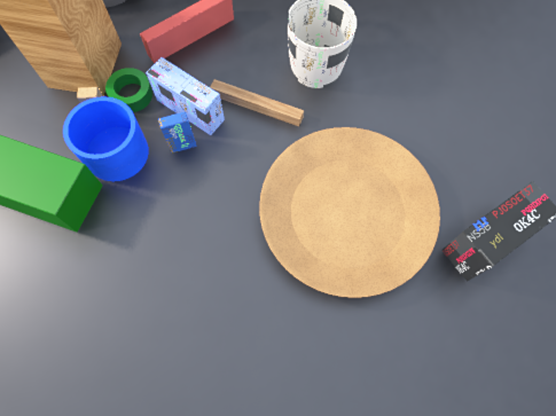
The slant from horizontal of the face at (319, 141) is 28 deg.
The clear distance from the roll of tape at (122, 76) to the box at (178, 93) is 0.7 cm.
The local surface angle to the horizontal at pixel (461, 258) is 90 deg.
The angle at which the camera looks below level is 70 deg.
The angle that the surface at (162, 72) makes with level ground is 1 deg.
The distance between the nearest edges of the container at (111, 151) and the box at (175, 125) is 2.3 cm.
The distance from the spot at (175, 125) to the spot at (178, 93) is 4.0 cm.
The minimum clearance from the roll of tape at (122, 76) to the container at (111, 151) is 1.9 cm.
